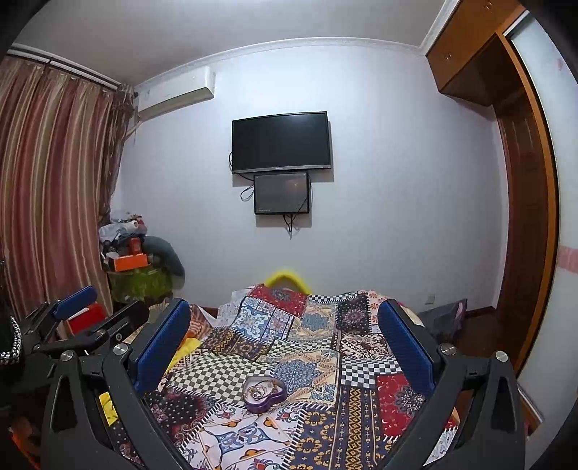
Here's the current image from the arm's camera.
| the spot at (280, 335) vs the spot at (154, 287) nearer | The spot at (280, 335). |
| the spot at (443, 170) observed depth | 1.4 m. |
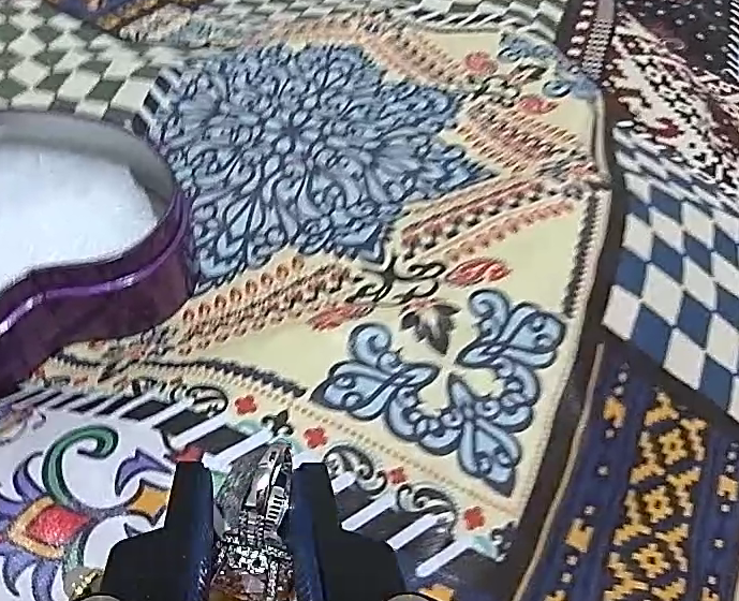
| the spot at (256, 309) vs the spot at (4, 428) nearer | The spot at (4, 428). |
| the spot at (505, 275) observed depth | 0.2 m. |
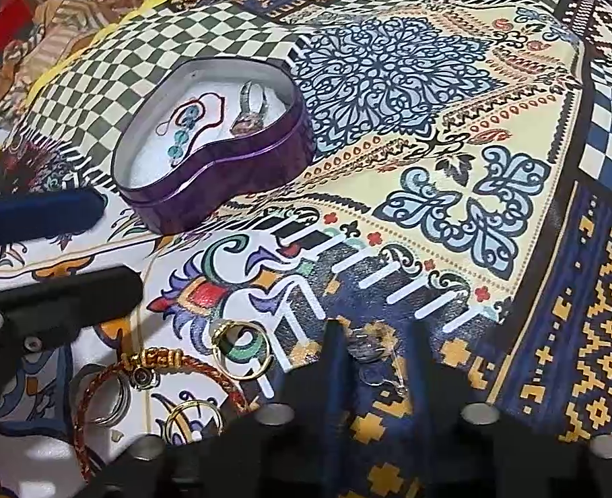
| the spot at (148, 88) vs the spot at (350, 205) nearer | The spot at (350, 205). |
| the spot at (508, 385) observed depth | 0.1 m. |
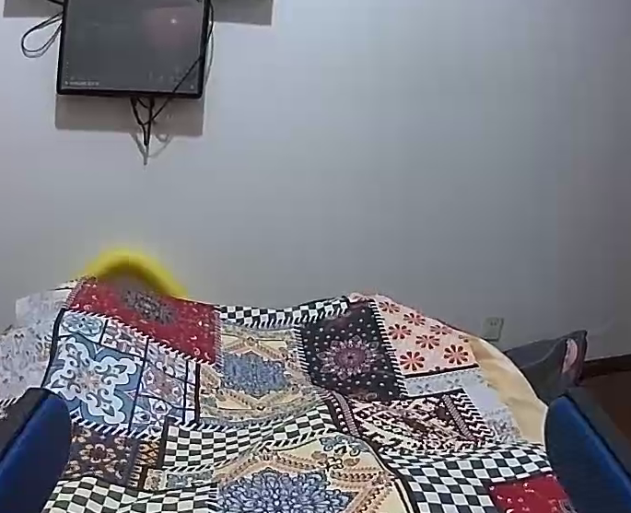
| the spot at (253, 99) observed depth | 1.5 m. |
